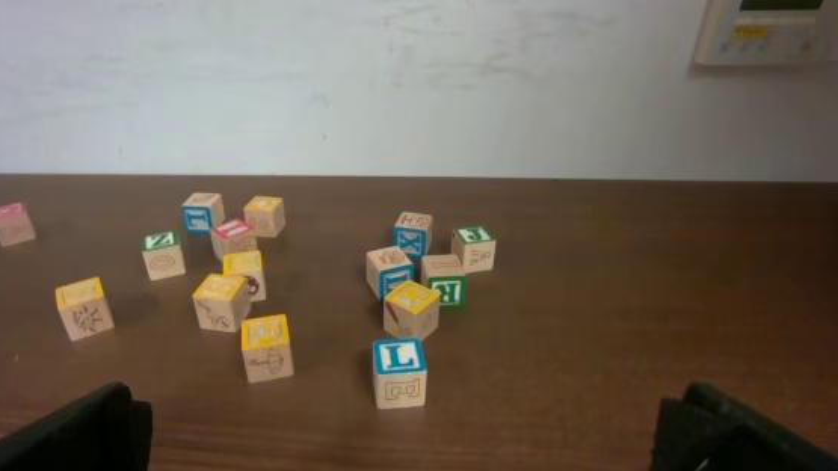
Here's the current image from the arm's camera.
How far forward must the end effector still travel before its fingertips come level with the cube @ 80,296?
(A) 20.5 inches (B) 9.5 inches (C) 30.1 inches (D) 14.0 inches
B
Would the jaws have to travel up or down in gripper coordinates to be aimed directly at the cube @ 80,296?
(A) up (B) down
B
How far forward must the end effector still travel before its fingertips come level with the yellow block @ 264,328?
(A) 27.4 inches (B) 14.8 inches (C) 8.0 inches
C
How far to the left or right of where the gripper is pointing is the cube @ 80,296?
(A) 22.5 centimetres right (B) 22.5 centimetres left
B
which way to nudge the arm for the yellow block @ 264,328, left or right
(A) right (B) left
B
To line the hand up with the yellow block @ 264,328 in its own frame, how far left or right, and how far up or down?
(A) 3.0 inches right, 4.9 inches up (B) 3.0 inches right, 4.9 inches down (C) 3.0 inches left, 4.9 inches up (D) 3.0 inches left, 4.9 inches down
D
